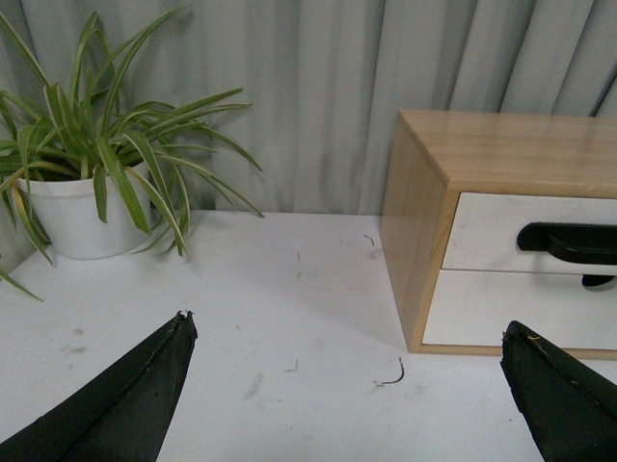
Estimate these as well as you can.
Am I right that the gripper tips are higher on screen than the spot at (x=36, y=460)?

yes

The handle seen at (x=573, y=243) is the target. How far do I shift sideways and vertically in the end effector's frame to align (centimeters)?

22.2 centimetres to the right / 10.2 centimetres down

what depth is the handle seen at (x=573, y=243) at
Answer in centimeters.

33.2 centimetres

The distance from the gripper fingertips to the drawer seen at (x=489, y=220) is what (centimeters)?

28.5 centimetres

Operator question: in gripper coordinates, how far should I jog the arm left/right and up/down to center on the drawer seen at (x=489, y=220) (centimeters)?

15.2 centimetres to the right / 8.9 centimetres down

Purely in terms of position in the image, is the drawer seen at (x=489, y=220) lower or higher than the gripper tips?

higher

